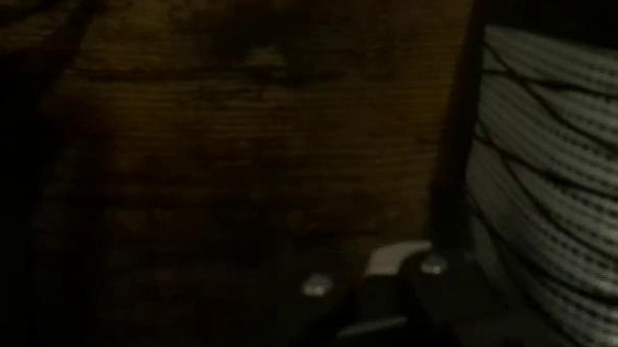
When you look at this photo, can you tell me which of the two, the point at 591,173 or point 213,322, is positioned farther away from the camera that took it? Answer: Point 213,322.
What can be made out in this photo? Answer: A brown wood-grained surface, a pale textured item crossed by dark lines, and dark gripper parts with shiny round fasteners.
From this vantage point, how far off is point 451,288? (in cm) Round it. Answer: About 12 cm.
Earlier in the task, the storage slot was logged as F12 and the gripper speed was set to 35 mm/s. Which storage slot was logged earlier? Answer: F12
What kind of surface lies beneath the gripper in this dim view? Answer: A brown wooden surface
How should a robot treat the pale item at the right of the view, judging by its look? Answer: Approach it slowly and avoid snagging the dark strands that cross it.
